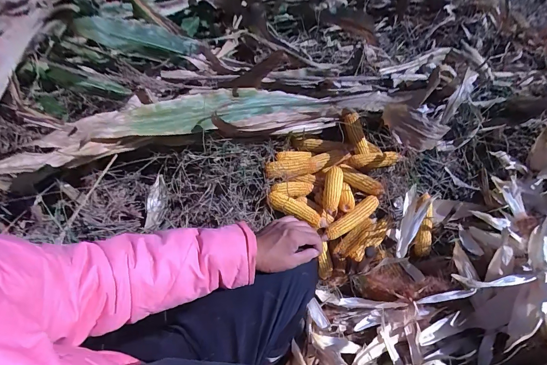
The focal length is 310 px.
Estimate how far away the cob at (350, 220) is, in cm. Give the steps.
Edges: (323, 240), (378, 198)
Physical size ≈ 20.9 cm
Size in pixels = √((378 - 323)² + (240 - 198)²) = 69 px
Depth = focal length · physical size / size in pixels = 310 · 20.9 / 69 = 93.9 cm
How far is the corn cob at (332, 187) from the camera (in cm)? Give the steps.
Edges: (336, 165), (329, 213)
Physical size ≈ 15.0 cm
Size in pixels = √((336 - 329)² + (213 - 165)²) = 49 px
Depth = focal length · physical size / size in pixels = 310 · 15.0 / 49 = 94.9 cm
